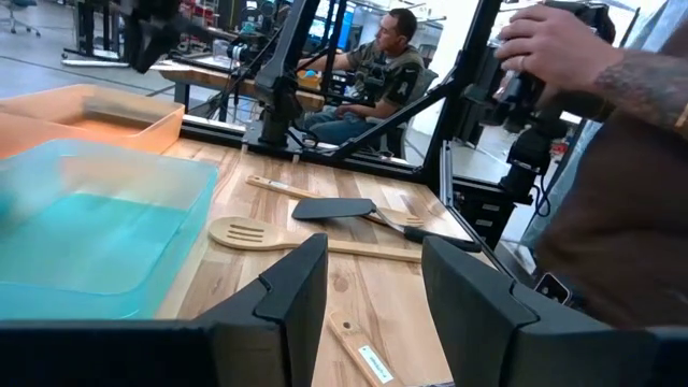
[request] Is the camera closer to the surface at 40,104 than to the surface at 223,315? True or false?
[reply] False.
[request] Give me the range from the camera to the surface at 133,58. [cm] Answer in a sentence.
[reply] It's 48.4cm away.
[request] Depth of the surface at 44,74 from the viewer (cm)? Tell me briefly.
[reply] Close to 298.5cm.
